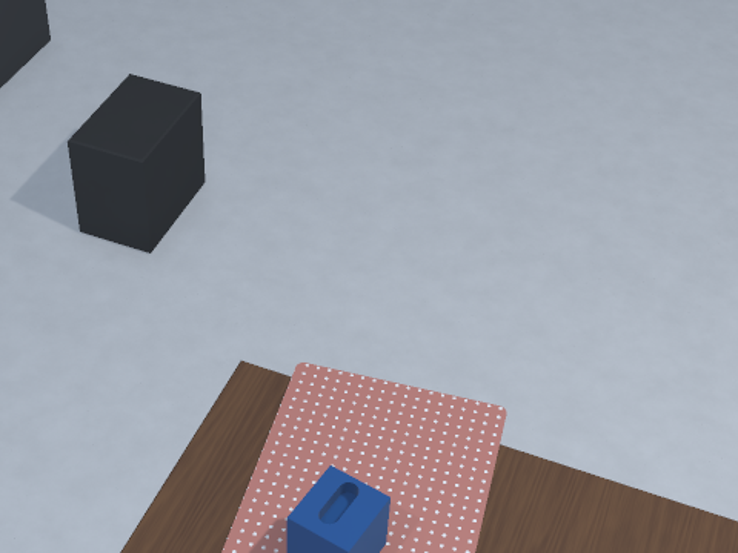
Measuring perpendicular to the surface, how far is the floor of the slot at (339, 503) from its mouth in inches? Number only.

0.5

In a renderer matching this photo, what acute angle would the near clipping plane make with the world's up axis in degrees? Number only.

43

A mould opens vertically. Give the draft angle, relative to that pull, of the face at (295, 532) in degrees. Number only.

1

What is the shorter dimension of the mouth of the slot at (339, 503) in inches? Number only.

0.7

